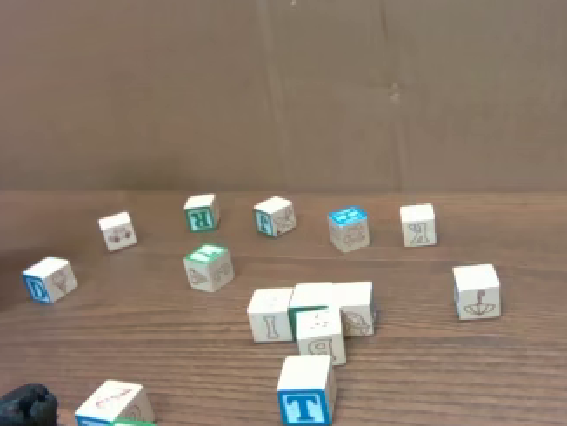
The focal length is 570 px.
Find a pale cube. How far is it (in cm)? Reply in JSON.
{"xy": [49, 275], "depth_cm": 50.9}
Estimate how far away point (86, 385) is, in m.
0.401
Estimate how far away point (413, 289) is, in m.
0.465
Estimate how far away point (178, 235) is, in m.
0.618
